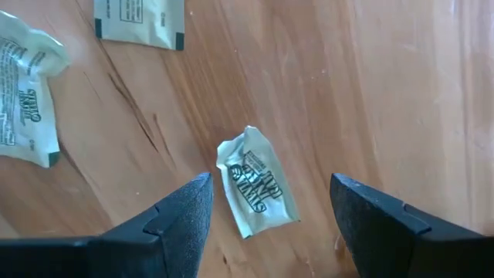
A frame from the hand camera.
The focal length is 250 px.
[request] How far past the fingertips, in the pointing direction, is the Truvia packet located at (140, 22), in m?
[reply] 0.014 m
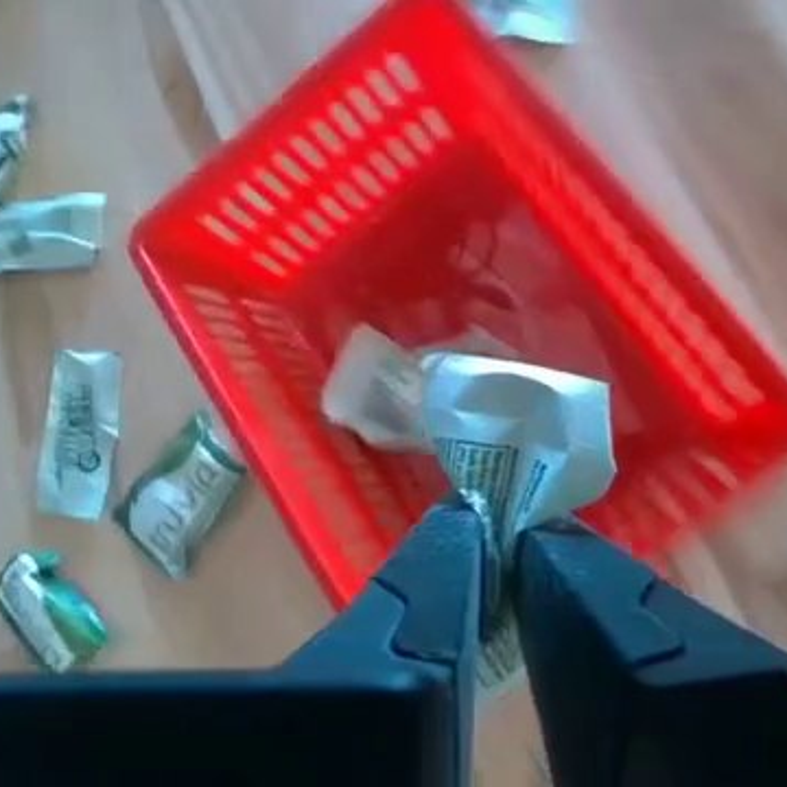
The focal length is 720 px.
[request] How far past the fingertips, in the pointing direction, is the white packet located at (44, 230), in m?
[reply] 0.191 m
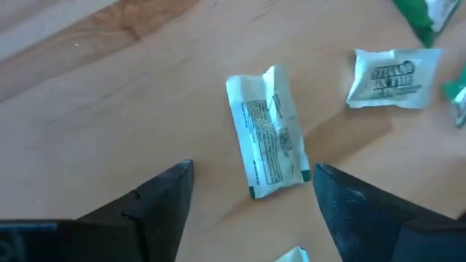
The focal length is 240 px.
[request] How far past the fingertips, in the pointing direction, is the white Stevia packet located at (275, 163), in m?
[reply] 0.005 m
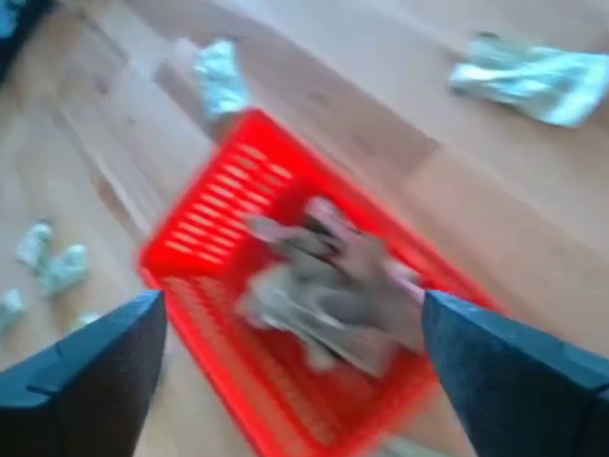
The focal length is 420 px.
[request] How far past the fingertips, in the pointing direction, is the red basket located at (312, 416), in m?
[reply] 0.075 m
